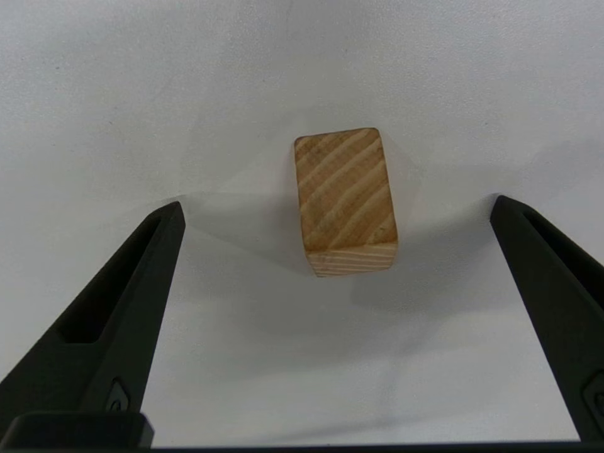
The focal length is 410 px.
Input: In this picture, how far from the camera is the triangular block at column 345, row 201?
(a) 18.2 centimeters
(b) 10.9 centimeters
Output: (b)
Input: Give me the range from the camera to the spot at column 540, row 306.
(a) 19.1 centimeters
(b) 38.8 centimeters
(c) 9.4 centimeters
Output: (c)
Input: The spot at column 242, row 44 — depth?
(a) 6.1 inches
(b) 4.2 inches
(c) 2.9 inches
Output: (b)
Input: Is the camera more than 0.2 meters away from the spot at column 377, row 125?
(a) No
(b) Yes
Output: (a)
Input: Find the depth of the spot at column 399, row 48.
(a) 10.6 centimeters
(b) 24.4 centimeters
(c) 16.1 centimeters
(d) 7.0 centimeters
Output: (a)
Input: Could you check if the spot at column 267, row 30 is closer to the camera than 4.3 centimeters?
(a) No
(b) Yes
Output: (a)
